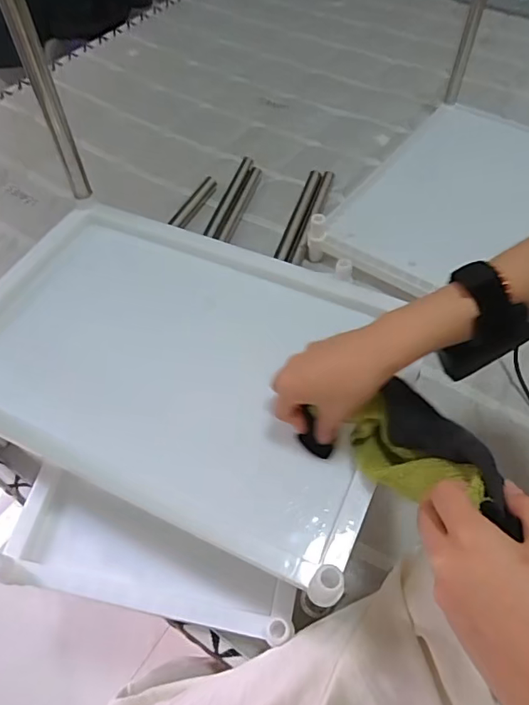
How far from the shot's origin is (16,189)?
84.4 centimetres

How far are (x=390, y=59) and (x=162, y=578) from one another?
1.079 m

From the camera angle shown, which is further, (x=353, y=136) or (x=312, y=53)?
(x=312, y=53)

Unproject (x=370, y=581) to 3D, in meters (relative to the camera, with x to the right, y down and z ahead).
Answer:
(0.106, 0.229, 0.476)

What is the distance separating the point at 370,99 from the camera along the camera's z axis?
0.973 m

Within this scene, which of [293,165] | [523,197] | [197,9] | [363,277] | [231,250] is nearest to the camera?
[231,250]

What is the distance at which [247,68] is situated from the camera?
41.42 inches

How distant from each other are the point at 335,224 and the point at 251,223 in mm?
134

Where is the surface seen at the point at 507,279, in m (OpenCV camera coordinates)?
(0.157, -0.046, 0.319)

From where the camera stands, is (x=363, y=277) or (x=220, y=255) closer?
(x=220, y=255)

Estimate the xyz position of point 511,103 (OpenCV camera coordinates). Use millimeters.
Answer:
(461, -463, 938)

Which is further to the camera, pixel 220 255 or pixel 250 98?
pixel 250 98

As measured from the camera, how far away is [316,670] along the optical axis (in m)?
0.354

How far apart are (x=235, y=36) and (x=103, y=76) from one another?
313 millimetres

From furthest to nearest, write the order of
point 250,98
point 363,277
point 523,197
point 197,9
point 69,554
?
point 197,9 > point 250,98 > point 523,197 > point 363,277 > point 69,554

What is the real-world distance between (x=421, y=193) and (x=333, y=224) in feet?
0.537

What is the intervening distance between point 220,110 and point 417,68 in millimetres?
418

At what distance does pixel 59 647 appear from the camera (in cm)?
85.0

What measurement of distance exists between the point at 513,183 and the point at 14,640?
3.759 ft

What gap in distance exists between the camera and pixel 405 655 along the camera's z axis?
1.145 ft

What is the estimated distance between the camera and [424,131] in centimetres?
85.0

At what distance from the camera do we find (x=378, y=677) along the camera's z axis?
0.342 meters

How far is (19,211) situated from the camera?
0.819 metres
